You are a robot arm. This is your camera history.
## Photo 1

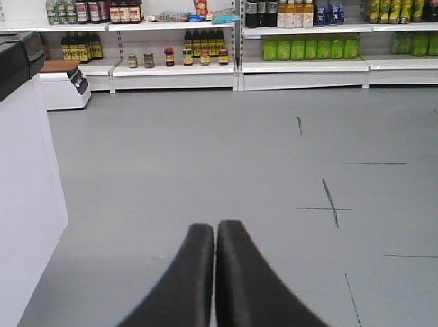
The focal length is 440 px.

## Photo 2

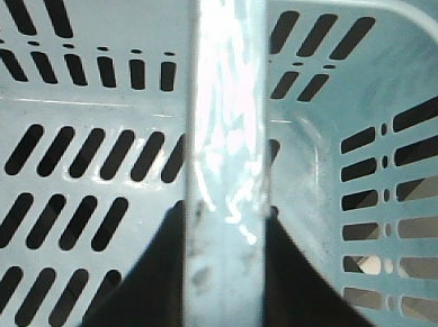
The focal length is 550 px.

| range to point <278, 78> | 0.30 m |
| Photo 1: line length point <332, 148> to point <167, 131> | 0.95 m |
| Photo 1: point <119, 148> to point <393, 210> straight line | 1.39 m |
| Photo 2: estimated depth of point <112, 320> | 0.08 m |
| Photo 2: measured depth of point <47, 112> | 0.32 m |
